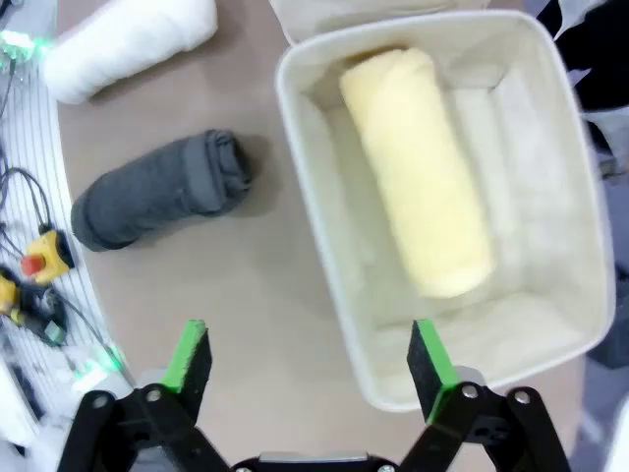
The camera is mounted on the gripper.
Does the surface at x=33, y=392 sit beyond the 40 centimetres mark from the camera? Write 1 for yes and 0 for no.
1
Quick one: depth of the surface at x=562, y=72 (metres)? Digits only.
0.205
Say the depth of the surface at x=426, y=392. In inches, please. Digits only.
4.6
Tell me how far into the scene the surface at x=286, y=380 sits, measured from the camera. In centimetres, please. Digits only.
39.4
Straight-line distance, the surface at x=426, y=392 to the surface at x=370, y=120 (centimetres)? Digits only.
21.0
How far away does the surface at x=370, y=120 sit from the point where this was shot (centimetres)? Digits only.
26.4
